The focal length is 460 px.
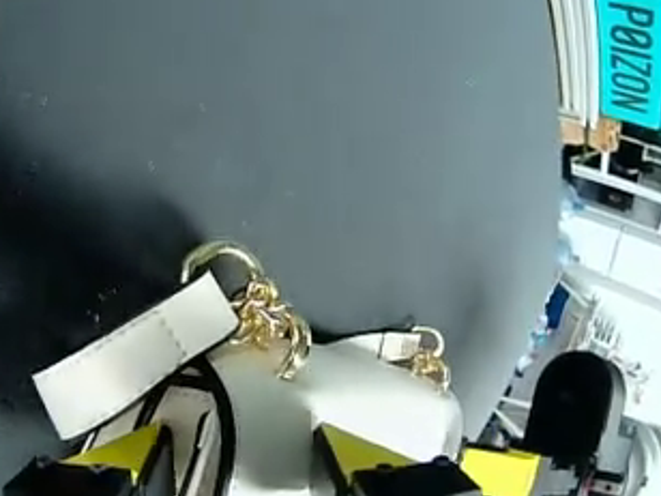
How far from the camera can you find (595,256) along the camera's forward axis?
391.7 centimetres

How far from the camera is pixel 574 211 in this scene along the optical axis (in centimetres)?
345.8

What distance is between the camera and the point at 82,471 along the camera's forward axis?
70mm

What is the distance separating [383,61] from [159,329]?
13.7 centimetres

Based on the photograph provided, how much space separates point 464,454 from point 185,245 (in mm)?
205

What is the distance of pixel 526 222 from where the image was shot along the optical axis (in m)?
0.436

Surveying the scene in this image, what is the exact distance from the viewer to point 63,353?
104 millimetres

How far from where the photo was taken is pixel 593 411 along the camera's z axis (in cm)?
26.3

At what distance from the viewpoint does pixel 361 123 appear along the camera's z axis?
175 millimetres

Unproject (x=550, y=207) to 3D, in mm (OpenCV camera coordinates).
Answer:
(278, -52, 522)

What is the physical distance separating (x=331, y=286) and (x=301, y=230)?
3.6cm

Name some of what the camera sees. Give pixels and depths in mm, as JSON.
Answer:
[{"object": "white paper tag", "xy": [131, 361], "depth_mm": 98}]

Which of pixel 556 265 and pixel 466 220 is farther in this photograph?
pixel 556 265

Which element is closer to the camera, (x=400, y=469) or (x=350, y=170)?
(x=400, y=469)

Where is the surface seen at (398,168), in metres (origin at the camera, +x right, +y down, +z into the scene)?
(0.032, -0.036, 0.205)

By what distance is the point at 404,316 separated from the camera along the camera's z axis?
0.849 feet

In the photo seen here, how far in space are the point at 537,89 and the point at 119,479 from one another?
416mm

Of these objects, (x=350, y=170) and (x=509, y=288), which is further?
(x=509, y=288)
